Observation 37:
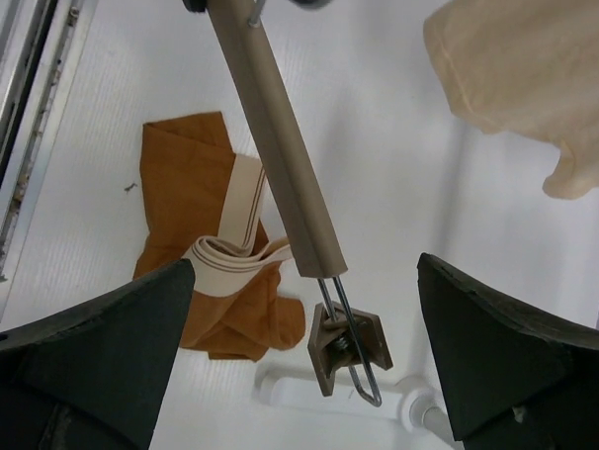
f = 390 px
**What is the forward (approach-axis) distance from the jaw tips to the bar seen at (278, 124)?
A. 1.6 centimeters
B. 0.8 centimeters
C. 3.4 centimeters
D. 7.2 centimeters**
C.

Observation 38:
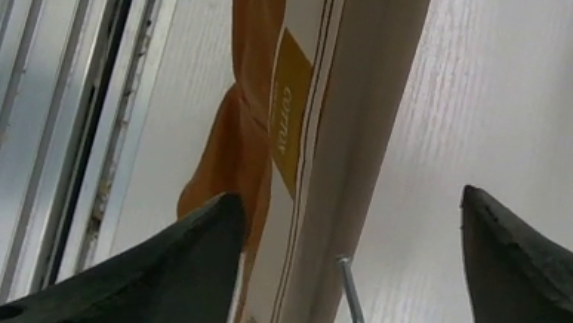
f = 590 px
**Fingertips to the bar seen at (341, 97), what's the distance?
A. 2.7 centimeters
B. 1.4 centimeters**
A.

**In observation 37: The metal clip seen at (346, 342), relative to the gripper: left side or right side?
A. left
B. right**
B.

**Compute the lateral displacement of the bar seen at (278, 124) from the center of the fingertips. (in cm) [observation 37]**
0.9 centimeters left

